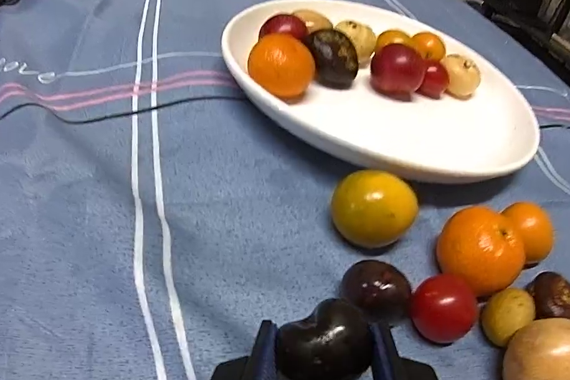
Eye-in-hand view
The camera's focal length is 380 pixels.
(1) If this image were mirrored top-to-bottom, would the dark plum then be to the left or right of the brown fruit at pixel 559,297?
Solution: left
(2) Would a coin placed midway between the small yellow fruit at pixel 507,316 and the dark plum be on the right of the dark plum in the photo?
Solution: yes
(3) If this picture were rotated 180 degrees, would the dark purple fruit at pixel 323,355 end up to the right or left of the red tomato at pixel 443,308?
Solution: right
